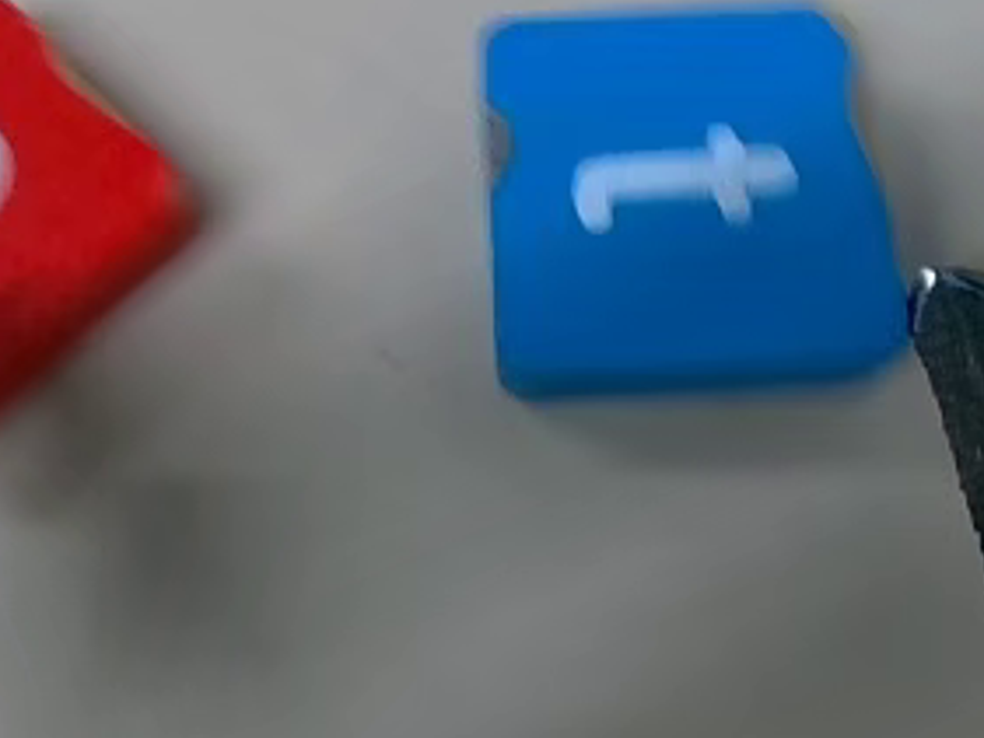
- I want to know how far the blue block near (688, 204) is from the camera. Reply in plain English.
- From the viewpoint of this photo, the blue block near (688, 204) is 0.110m away.
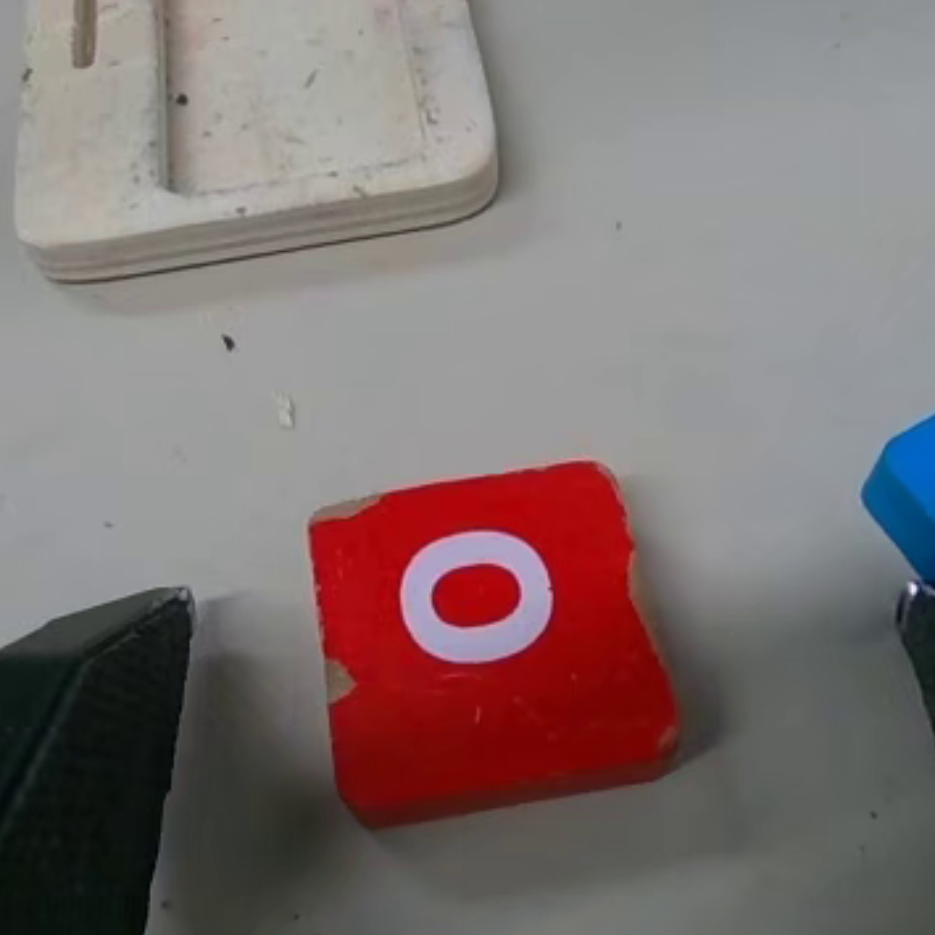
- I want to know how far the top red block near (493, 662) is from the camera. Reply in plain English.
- From the viewpoint of this photo, the top red block near (493, 662) is 0.101m away.
